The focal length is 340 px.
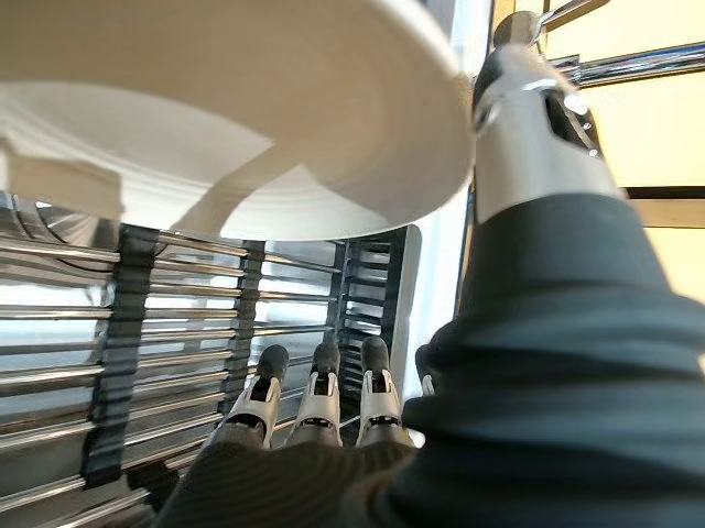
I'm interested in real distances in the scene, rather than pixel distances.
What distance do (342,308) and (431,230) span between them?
0.405ft

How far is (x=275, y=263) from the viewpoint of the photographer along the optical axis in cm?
27.5

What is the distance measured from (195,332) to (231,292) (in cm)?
3.6

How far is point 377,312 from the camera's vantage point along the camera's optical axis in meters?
0.34

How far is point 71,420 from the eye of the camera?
0.582 ft

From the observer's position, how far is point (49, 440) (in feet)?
0.56

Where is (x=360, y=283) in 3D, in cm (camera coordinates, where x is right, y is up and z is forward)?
(1.6, -1.6, 34.1)

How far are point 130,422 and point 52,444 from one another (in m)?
0.04

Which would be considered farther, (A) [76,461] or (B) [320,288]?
(B) [320,288]

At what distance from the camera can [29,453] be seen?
0.16 m

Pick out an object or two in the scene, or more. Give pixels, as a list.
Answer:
- plate [221, 111]

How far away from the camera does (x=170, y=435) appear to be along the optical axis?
216 millimetres

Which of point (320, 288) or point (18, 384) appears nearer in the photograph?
point (18, 384)

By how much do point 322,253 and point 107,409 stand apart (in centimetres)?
19.1

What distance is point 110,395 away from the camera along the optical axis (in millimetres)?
191

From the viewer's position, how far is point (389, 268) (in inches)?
12.73

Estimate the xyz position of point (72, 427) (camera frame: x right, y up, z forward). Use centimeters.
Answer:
(-14.2, -8.4, 17.7)
